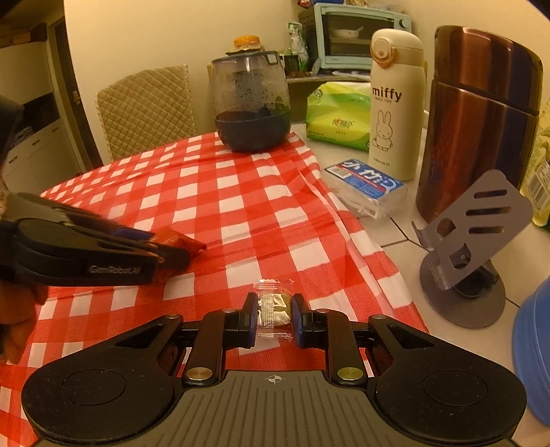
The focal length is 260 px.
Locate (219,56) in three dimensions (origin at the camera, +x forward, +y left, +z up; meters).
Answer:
(0.972, 0.262, 0.854)

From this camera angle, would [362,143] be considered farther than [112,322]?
Yes

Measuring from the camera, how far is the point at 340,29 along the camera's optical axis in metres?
0.749

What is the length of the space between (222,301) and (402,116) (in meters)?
0.261

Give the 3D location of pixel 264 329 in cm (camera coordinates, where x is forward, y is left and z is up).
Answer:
(13.2, 0.6, -5.0)

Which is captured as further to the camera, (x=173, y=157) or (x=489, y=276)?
(x=173, y=157)

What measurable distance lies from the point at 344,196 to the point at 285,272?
10.4 centimetres

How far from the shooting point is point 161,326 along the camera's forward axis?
0.082m

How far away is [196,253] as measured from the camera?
0.727 feet

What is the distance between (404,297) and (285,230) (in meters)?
0.118

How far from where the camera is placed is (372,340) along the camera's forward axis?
0.271 feet

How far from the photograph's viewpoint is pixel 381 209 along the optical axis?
0.741 feet

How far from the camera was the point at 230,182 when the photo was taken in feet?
1.061

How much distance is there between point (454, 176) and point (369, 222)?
0.097 metres

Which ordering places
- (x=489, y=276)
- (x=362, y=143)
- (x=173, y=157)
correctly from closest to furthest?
(x=489, y=276)
(x=362, y=143)
(x=173, y=157)

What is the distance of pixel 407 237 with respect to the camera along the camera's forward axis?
219 mm

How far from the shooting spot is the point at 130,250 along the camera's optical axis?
0.426ft

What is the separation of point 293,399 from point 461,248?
0.491ft

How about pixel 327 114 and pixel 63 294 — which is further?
pixel 327 114

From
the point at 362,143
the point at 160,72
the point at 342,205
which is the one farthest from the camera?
the point at 160,72

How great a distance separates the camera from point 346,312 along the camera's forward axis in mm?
166

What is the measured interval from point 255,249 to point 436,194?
0.184m

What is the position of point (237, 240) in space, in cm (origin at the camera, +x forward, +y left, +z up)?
(23.3, 3.5, -0.3)
